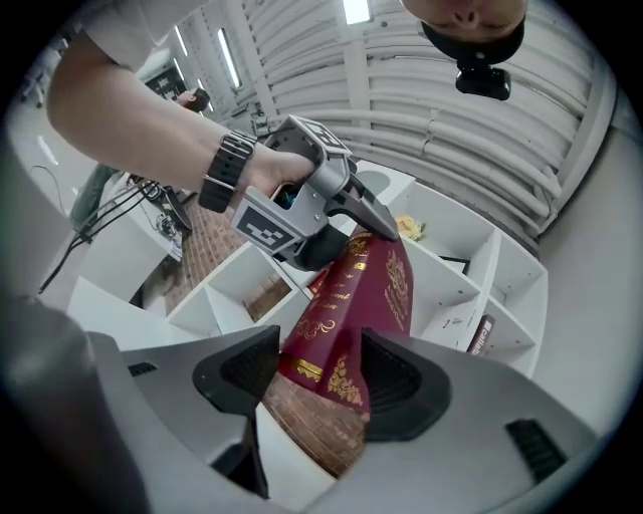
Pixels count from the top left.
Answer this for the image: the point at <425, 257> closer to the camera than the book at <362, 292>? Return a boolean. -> False
